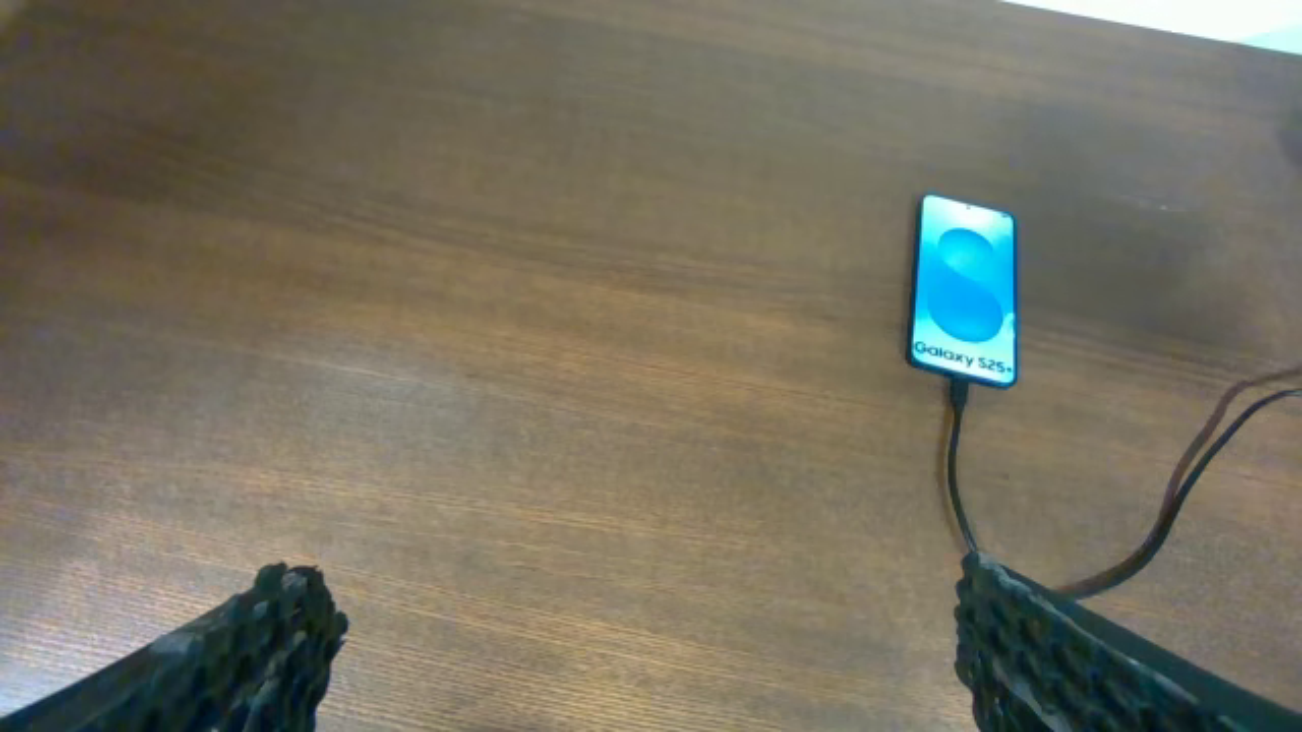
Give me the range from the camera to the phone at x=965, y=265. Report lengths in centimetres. 48.9 cm
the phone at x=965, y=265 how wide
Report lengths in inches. 3.0 in
